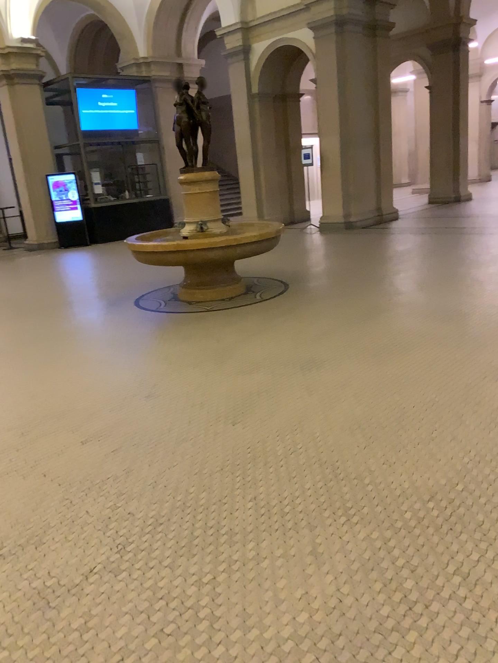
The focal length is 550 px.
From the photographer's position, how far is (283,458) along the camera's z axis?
286 cm

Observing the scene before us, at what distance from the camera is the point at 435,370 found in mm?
3824

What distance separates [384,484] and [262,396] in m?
1.29

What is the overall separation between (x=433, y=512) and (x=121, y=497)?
55.9 inches

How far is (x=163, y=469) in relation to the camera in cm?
287

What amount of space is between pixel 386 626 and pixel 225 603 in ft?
1.79

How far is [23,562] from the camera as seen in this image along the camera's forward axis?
2260 millimetres

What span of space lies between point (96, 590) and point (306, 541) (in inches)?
32.4

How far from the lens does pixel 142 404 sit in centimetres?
374

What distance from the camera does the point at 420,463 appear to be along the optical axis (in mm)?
2676

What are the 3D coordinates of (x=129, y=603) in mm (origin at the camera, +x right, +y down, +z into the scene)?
(-423, 1002, 1974)

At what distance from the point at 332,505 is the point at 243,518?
391 mm

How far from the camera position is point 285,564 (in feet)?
6.84

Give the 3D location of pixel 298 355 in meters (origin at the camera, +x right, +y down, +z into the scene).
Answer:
(0.41, 0.25, 4.42)

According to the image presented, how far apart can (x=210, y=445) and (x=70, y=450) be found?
0.82m

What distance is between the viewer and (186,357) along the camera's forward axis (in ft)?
15.0

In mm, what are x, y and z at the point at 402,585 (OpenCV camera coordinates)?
(541, 917, 1932)

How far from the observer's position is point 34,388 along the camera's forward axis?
4.23 meters
